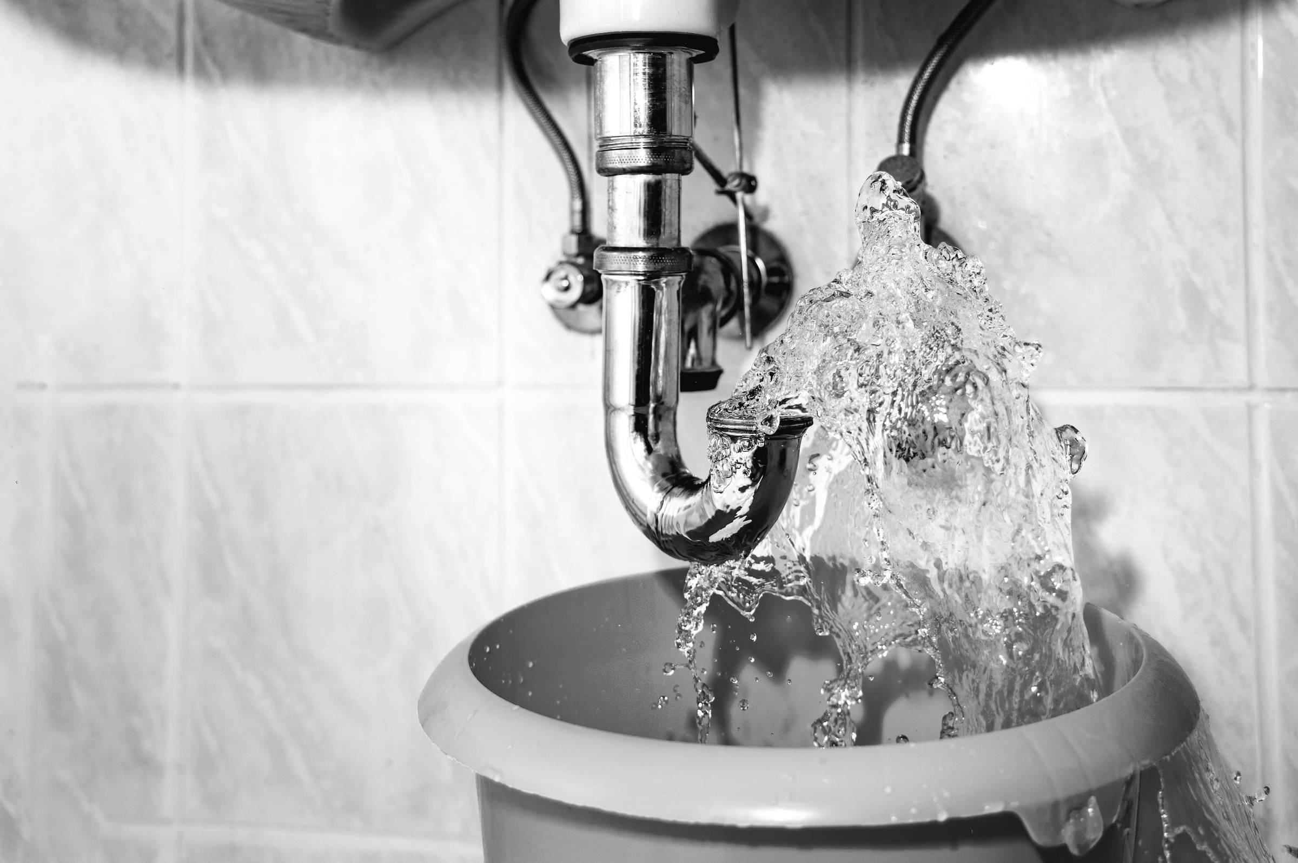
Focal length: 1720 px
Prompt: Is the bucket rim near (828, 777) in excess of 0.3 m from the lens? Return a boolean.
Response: true

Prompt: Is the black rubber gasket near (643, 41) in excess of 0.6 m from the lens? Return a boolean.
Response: true

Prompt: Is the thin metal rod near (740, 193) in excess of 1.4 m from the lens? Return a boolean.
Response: false

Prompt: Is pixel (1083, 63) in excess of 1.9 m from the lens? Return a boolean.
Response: false

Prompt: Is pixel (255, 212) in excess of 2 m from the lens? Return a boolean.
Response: false

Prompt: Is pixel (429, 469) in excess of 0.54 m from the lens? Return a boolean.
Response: true

